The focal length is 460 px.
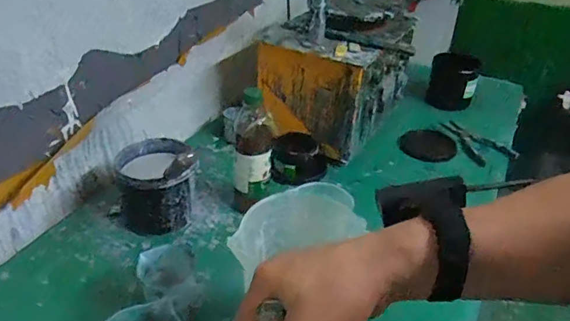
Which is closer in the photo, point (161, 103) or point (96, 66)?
point (96, 66)

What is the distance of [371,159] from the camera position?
38.52 inches

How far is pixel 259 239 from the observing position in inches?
21.62

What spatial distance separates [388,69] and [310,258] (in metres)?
0.756

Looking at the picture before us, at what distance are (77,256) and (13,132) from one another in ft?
0.686

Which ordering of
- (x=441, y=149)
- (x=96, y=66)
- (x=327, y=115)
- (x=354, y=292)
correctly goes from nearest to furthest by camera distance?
1. (x=354, y=292)
2. (x=96, y=66)
3. (x=327, y=115)
4. (x=441, y=149)

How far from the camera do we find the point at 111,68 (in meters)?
0.816

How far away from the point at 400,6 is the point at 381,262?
86.6cm

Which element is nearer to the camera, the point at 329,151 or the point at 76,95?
the point at 76,95

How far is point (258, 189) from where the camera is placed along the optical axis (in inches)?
31.03

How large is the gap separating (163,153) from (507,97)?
3.322 ft

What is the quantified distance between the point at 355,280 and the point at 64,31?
0.630 m

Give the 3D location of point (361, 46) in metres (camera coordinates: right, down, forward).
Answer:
(0.151, -0.224, 0.898)

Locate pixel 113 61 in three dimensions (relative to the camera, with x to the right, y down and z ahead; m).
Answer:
(-0.302, -0.175, 0.816)

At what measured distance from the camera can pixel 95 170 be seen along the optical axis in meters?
0.849

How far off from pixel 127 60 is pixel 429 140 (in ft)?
2.279

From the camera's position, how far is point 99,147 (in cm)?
84.3

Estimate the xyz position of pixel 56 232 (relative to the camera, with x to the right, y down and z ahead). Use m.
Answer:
(-0.373, 0.118, 0.762)

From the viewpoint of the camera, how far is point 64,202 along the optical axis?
2.644 ft

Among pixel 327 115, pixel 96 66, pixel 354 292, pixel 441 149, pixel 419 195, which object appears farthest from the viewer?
pixel 441 149

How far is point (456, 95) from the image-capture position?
127.5cm

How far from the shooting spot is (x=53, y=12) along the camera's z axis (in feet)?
2.278
